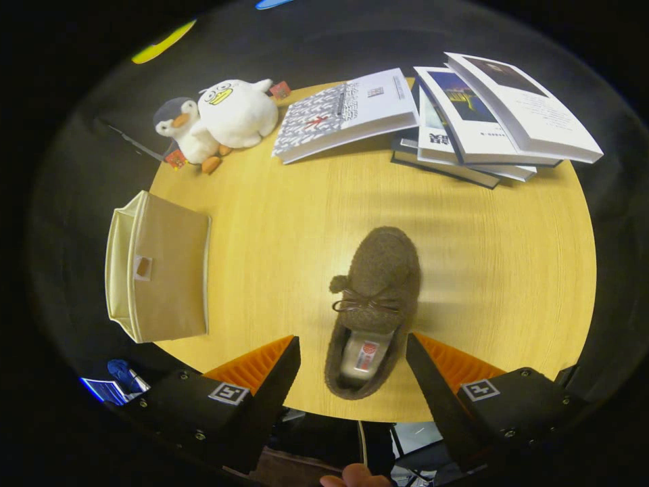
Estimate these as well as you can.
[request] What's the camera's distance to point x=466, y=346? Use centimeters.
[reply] 22 centimeters.
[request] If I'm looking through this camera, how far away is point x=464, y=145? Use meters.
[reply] Roughly 0.19 meters.
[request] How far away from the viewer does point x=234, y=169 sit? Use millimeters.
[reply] Its depth is about 436 millimeters.
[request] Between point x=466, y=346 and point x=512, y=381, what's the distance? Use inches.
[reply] They're about 9 inches apart.
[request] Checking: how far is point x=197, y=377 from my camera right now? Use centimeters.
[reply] About 7 centimeters from the camera.
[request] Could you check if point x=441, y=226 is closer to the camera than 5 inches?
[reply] No
